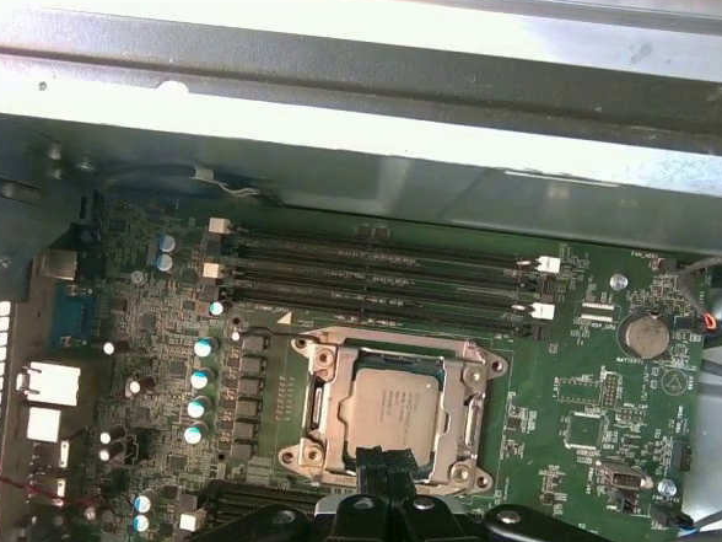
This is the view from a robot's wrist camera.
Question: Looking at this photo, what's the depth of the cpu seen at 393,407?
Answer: 22.7 cm, roughly.

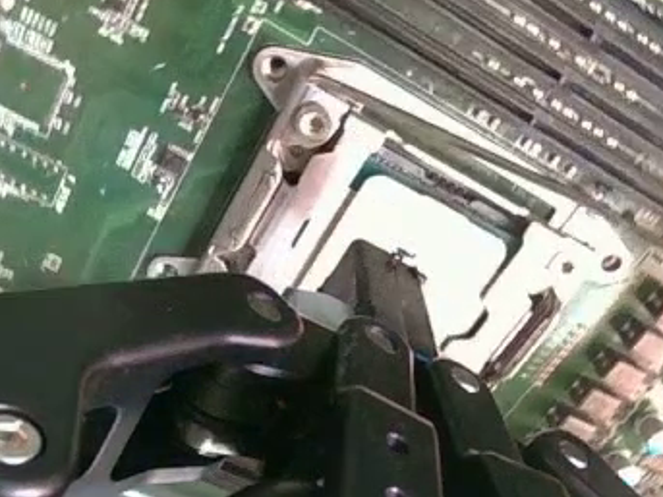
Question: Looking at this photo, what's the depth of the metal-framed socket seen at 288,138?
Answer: 17.2 cm, roughly.

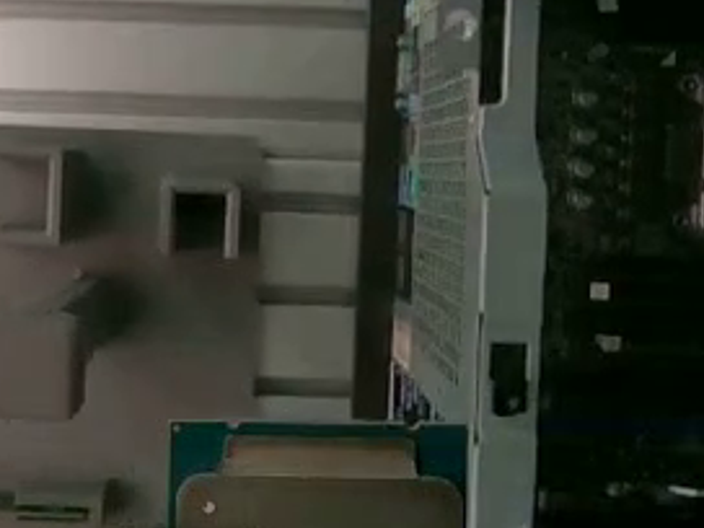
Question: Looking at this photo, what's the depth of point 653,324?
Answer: 43.9 cm, roughly.

